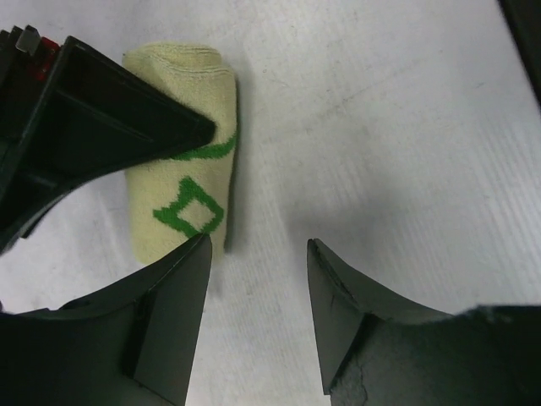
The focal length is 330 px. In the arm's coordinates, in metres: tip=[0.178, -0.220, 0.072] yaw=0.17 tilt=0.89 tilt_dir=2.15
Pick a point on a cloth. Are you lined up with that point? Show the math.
Cloth: at (179, 194)
Spot straight below the gripper: (308, 226)
Offset right in the picture ≈ -0.058 m
Offset up in the picture ≈ 0.020 m
Picture right, in the arm's axes = (cos(yaw), sin(yaw)) = (cos(0.17), sin(0.17)) = (0.986, 0.169)
Picture up, in the arm's axes = (-sin(yaw), cos(yaw)) = (-0.169, 0.986)
Move = offset right × picture right + offset up × picture up = -0.058 × (0.986, 0.169) + 0.020 × (-0.169, 0.986) = (-0.061, 0.010) m
Goal = tip + move = (0.178, -0.220) + (-0.061, 0.010) = (0.117, -0.210) m
Distance to move = √((-0.061)² + 0.010²) = 0.062 m
Lined up (within 0.02 m)? 0.062 ≥ 0.02, so no
